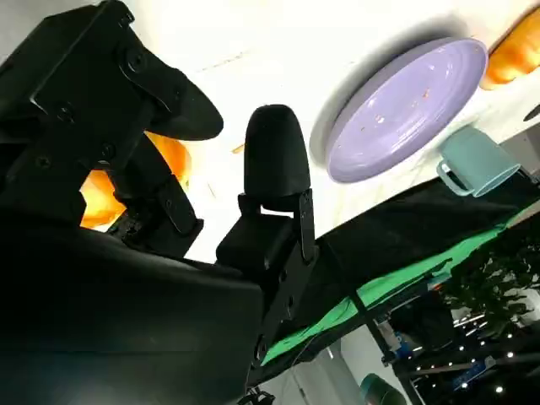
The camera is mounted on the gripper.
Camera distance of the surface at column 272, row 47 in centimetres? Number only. 22.5
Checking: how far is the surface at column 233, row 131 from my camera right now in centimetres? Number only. 27.3
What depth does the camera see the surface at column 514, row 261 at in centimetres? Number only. 344.1
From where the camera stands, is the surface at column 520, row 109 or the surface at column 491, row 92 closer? surface at column 491, row 92
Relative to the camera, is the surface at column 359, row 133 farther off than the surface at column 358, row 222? No.
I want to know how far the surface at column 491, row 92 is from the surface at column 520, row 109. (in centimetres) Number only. 18.1
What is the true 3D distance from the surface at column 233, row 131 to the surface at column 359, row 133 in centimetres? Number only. 16.0
